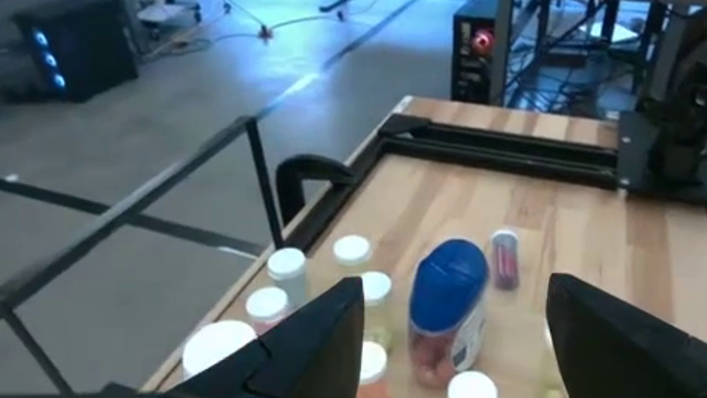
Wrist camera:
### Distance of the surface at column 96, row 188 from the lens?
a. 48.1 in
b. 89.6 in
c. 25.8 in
b

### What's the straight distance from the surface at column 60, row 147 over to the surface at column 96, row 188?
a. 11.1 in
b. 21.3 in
b

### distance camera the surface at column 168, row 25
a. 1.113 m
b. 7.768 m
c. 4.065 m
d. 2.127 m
c

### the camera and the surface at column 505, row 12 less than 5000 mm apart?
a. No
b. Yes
b

